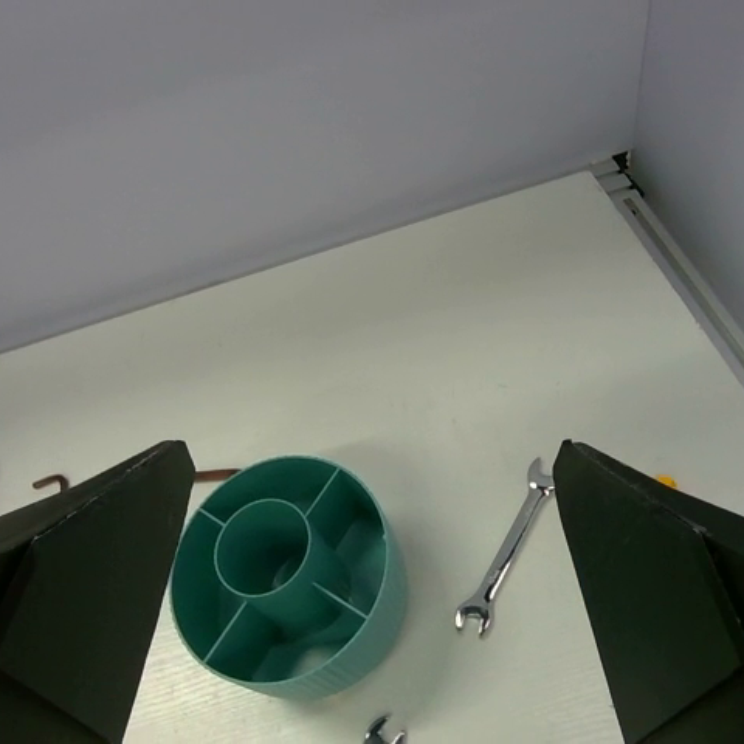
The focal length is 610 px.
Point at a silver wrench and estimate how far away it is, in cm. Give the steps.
Position in the image: (504, 555)
Edges: (473, 617), (543, 470)
Apparent span = √((543 - 473)² + (617 - 470)²) = 163 px
True span ≈ 12.4 cm
Distance = focal length × true span / apparent span = 610 × 12.4 / 163 = 46.4 cm
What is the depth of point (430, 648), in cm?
42.2
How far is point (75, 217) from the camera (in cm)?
62.3
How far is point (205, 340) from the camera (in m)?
0.65
